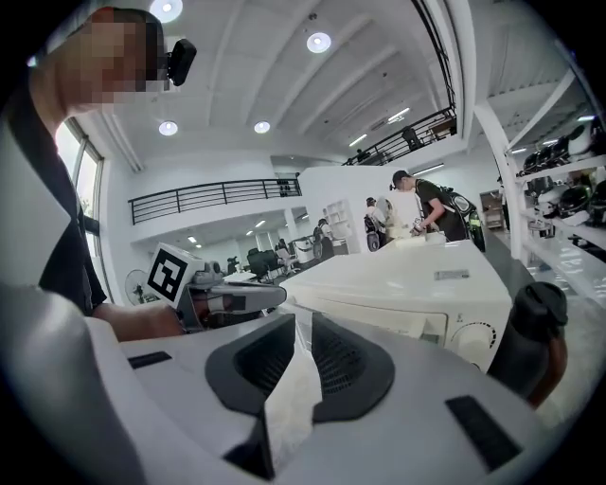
Query: From this vantage point, how far off is the spot at pixel [356, 297]? Tell me briefly.
Result: Somewhere near 0.20 m.
Query: From this vantage point, how far off is the oven at [398, 285]? Tell me briefly.
Result: Somewhere near 0.18 m.
Query: From this vantage point, how far off is the spot at pixel [294, 205]? Tell me briefly.
Result: Somewhere near 5.28 m.
Query: From this vantage point, how far off is the spot at pixel [219, 254]? Tell me briefly.
Result: Somewhere near 4.74 m.
Query: From this vantage point, how far off is the spot at pixel [327, 153]? Tell me briefly.
Result: Somewhere near 6.04 m.
Query: From this vantage point, how far off is the spot at pixel [211, 187]? Tell me briefly.
Result: Somewhere near 3.82 m.
Query: What is the distance between the camera and the spot at pixel [276, 188]? Tell me briefly.
Result: I'd estimate 5.04 m.
Query: I need to know if the spot at pixel [225, 132] is closer than 8.7 m to the camera. Return a boolean.
Result: True
